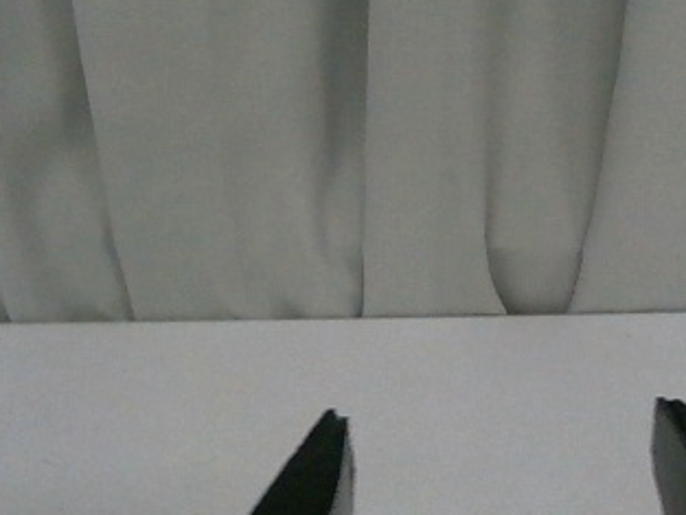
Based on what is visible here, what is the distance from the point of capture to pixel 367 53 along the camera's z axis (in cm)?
43.4

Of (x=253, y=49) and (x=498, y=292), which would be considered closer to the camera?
(x=253, y=49)

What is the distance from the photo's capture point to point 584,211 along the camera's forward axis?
0.484 m

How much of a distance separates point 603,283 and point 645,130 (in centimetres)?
11.5

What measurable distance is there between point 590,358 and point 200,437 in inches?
8.85

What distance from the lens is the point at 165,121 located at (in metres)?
0.438

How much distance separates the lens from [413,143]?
443 millimetres

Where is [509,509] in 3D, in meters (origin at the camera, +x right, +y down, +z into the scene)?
(0.080, 0.120, 0.417)

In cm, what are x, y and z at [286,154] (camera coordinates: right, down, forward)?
(-3.0, -5.4, 46.1)

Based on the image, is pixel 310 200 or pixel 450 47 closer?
pixel 450 47

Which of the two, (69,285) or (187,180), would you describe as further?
(69,285)

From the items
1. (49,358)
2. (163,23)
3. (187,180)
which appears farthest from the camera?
(49,358)

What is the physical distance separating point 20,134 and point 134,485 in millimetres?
192

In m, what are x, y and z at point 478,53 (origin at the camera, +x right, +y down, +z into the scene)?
(0.065, -0.098, 0.413)

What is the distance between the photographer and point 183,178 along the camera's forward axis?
1.517ft

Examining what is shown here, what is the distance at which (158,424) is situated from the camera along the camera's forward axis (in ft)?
1.568

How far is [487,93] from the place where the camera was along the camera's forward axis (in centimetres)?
43.3

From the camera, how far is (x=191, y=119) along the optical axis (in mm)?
438

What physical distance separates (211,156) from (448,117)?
123 mm

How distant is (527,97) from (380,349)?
173 mm

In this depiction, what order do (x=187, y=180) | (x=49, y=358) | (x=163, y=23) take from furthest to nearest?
(x=49, y=358) → (x=187, y=180) → (x=163, y=23)

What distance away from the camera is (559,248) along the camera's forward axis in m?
0.502

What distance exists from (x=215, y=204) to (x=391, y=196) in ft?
0.311
